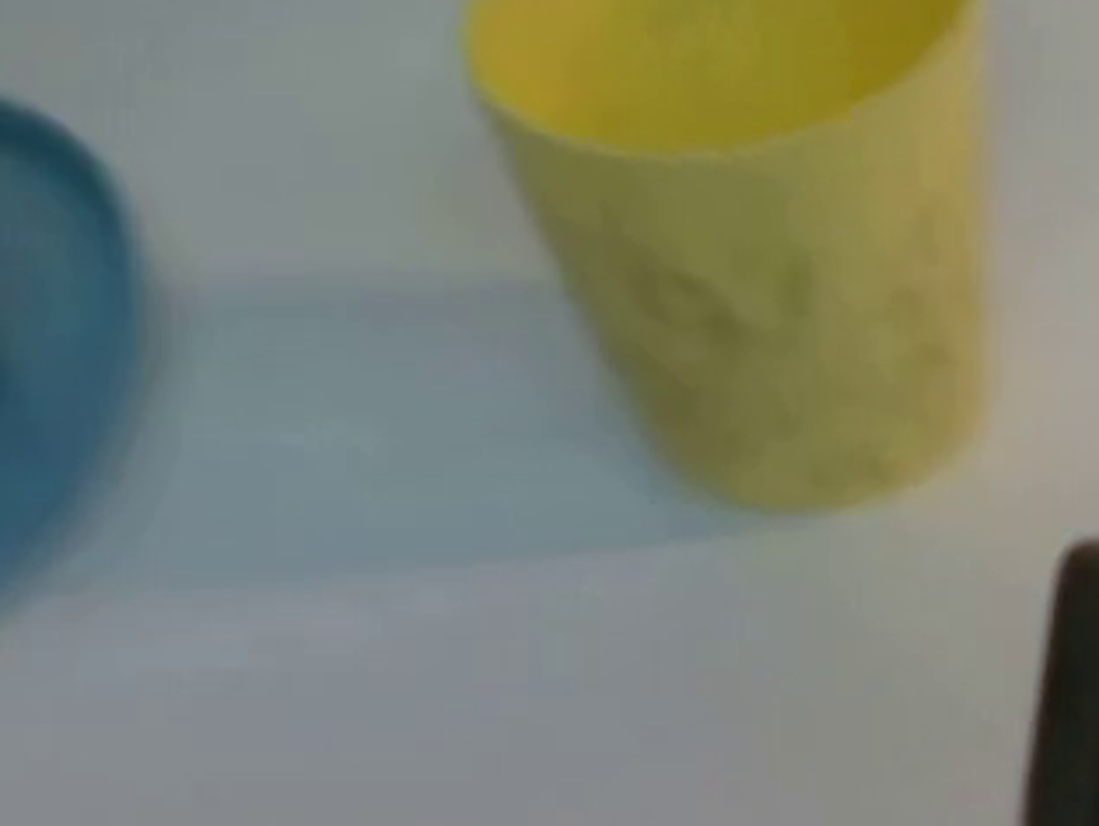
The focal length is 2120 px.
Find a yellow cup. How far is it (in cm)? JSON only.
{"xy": [750, 166], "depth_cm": 28.3}
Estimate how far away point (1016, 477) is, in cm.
34.2
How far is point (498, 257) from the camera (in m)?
0.410
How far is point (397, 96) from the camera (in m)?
0.456
